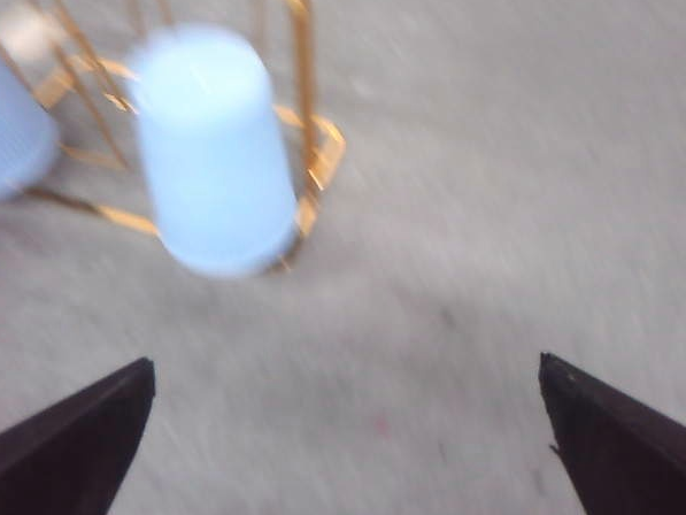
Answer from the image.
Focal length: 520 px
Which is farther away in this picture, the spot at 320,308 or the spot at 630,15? It's the spot at 630,15.
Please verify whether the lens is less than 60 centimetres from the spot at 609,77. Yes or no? Yes
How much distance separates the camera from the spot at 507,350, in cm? Estimated at 31.7 centimetres.
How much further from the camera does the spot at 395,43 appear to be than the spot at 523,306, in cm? Around 10.7 centimetres, I think.
